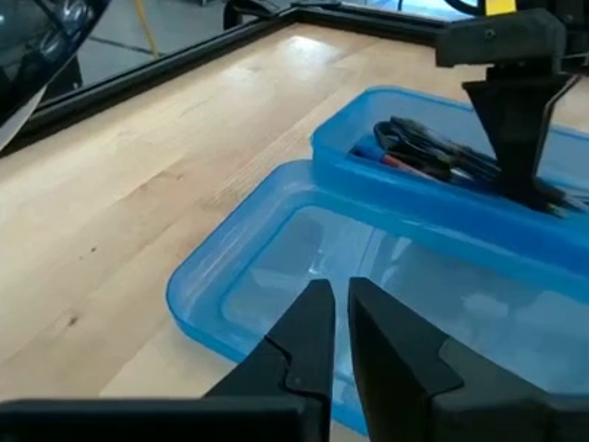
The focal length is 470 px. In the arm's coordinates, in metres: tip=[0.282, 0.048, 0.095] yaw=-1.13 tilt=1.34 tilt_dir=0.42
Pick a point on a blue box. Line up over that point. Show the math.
Blue box: at (333, 222)
Going straight down, the gripper lands: below the picture
Error right in the picture: about 0.027 m
Error up in the picture: about 0.170 m
Picture right, in the arm's axes = (cos(yaw), sin(yaw)) = (cos(-1.13), sin(-1.13)) = (0.427, -0.904)
Picture up, in the arm's axes = (-sin(yaw), cos(yaw)) = (0.904, 0.427)
Move = error right * picture right + error up * picture up = 0.027 * (0.427, -0.904) + 0.170 * (0.904, 0.427) = (0.165, 0.048) m
New position = tip + move = (0.282, 0.048) + (0.165, 0.048) = (0.447, 0.096) m
Length of the move = sqrt(0.165^2 + 0.048^2) = 0.172 m
Lined up to begin with (within 0.02 m)? 0.172 >= 0.02, so no
